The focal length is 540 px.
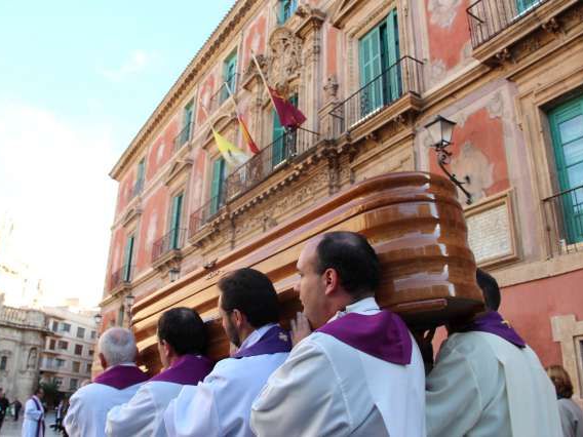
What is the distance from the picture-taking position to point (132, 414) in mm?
2885

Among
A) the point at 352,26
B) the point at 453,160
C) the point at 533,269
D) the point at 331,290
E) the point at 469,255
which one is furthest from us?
the point at 352,26

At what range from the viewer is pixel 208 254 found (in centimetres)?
1546

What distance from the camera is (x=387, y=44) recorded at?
37.6 ft

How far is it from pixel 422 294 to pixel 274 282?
107 cm

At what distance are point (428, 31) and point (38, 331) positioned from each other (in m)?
37.9

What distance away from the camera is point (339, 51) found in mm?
12814

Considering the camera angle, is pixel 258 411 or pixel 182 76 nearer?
pixel 258 411

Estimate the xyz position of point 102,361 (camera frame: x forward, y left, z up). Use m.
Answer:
(3.82, 1.35, -1.02)

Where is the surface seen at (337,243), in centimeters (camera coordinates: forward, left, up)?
(218, -19, -10)

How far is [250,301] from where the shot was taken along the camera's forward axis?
8.83ft

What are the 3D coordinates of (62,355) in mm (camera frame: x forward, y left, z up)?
(62548, 26888, -16060)

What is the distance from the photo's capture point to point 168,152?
71.6 ft

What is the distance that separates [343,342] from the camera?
5.83ft

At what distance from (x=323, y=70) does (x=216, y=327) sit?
1095 cm

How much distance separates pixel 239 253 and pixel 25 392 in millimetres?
39710

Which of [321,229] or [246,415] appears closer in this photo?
[246,415]

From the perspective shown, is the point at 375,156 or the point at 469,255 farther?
the point at 375,156

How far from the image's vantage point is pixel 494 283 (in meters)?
2.80

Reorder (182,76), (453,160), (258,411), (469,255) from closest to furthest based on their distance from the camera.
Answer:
(258,411), (469,255), (453,160), (182,76)

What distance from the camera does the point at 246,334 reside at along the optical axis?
2.68 metres

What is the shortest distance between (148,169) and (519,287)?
18.9 meters

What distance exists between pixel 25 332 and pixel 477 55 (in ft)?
127
